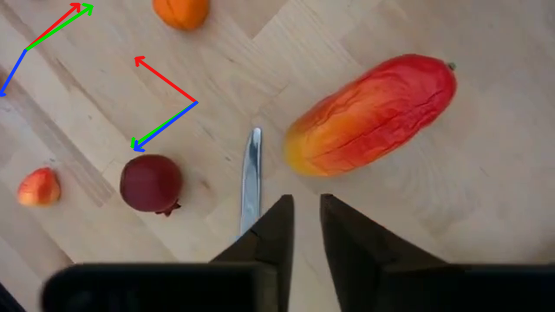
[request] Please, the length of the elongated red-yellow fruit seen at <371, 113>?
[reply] That's around 11.4 centimetres.
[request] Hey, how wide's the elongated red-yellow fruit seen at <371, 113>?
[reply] 4.9 centimetres
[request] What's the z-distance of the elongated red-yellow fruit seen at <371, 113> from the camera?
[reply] Close to 16.5 centimetres.
